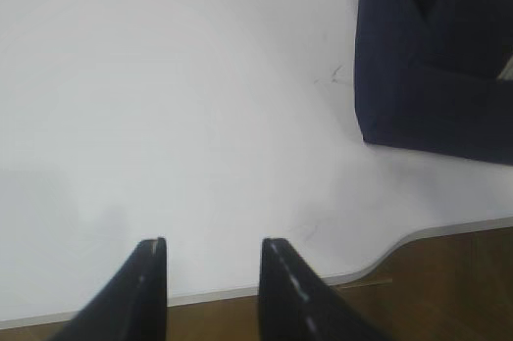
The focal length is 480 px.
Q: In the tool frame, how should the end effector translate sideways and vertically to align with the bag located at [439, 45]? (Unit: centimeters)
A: 13 centimeters right and 3 centimeters up.
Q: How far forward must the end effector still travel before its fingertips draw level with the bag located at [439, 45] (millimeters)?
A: Approx. 187 millimeters.
